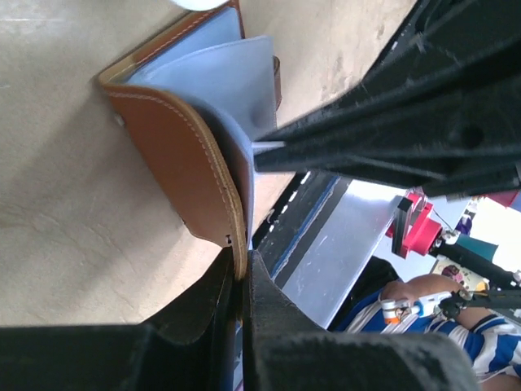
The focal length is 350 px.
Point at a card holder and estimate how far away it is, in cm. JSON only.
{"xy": [167, 98], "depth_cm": 10.7}
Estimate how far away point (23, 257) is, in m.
0.134
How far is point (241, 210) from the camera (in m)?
0.112
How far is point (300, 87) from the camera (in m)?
0.243
